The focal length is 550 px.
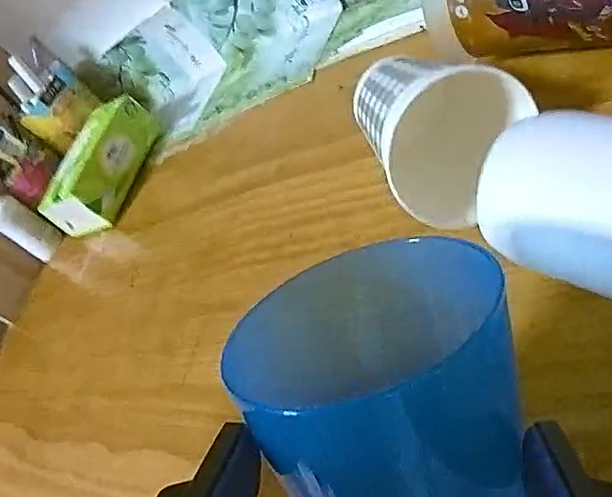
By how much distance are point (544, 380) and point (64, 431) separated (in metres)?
0.34

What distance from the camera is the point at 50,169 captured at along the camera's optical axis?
0.58 meters

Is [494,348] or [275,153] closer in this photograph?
[494,348]

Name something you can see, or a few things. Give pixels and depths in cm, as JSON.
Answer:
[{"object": "blue plastic cup", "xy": [393, 444], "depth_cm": 8.9}, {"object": "green box", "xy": [100, 164], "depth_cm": 49.8}]

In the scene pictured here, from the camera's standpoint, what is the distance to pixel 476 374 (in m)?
0.09

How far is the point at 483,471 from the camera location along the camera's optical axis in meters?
0.09

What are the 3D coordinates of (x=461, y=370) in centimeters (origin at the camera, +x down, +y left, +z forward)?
(2.1, -2.6, 8.9)

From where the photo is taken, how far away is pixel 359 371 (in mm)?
94

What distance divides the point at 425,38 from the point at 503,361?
304 mm

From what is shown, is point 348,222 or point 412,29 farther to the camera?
point 412,29

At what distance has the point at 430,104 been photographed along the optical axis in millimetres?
199

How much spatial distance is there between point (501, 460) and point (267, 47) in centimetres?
48.8

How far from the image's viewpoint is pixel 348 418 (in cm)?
8.8

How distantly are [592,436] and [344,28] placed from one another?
378mm

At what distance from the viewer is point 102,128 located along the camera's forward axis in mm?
505

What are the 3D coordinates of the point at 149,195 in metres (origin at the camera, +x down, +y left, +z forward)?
(-0.050, 0.144, 0.490)

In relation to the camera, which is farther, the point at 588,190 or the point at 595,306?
the point at 595,306

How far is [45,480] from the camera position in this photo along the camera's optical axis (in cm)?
35.6
